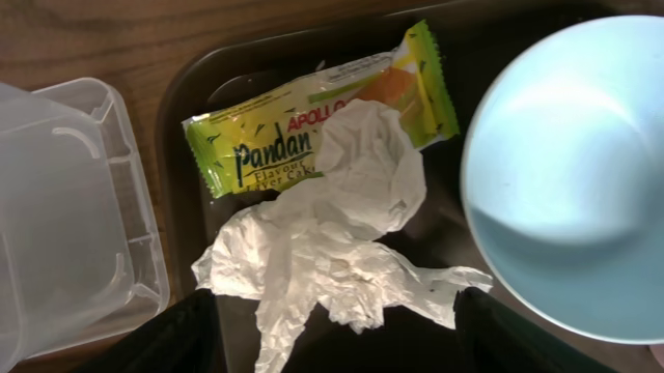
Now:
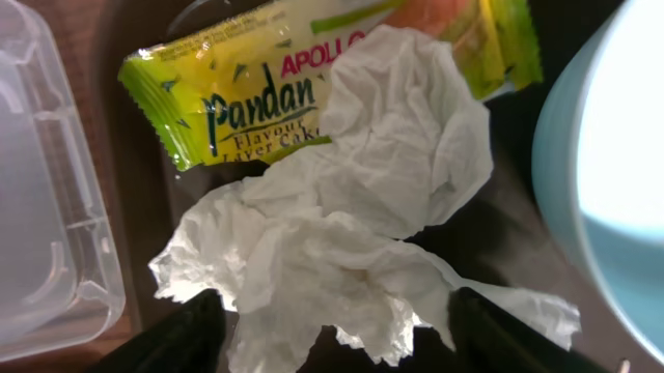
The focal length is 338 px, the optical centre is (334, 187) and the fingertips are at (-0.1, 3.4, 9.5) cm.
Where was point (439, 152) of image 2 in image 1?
[394, 182]
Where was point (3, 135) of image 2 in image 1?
[86, 174]
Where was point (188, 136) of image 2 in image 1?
[221, 173]
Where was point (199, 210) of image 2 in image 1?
[231, 225]
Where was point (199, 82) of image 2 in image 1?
[233, 136]
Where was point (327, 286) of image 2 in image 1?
[322, 274]
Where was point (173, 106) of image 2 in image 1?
[213, 152]
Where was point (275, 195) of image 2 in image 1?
[285, 213]
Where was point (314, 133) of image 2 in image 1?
[311, 169]
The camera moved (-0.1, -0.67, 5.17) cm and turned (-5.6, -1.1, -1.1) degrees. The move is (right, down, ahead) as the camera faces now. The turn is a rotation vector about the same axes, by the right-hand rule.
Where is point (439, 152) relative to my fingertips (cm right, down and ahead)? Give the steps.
Match in image 1: (394, 182)
Lens distortion: small
Without the rotation = (394, 182) rotated by (5.6, 1.1, 1.1) degrees = (402, 150)
Parallax in x = 402 - 439 = -37 px
Pixels from centre = 402 - 334 = 68 px
Depth = (focal length · move right - pixels from centre · move ahead) / parallax = (338 · (-0.1) - 68 · 5.17) / (-37) = (-33.8 - 351.56) / (-37) = -385.36 / (-37) = 10.4 cm
Right of the camera = (x - centre x) · depth / focal length = (439 - 334) · 10.4 / 338 = 3.2 cm
Down from the camera = (y - centre y) · depth / focal length = (152 - 187) · 10.4 / 338 = -1.1 cm
From the fingertips = (right, down, depth) - fingertips = (3.2, -1.1, 10.4) - (-0.1, 3.4, 9.5) = (3.3, -4.5, 0.9) cm
Would closing now pinch that exact spot? no
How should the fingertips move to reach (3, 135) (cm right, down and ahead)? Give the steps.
Match in image 1: (86, 174)
Lens distortion: small
Without the rotation = (86, 174) rotated by (5.6, 1.1, 1.1) degrees = (94, 136)
Parallax in x = 94 - 3 = 91 px
Pixels from centre = 94 - 334 = -240 px
Depth = (focal length · move right - pixels from centre · move ahead) / parallax = (338 · (-0.1) - (-240) · 5.17) / 91 = (-33.8 - (-1240.8)) / 91 = 1207 / 91 = 13.3 cm
Right of the camera ≈ -13.2 cm
Down from the camera ≈ -2.1 cm
From the fingertips = (right, down, depth) - fingertips = (-13.2, -2.1, 13.3) - (-0.1, 3.4, 9.5) = (-13.1, -5.5, 3.8) cm
Would closing now pinch that exact spot? no
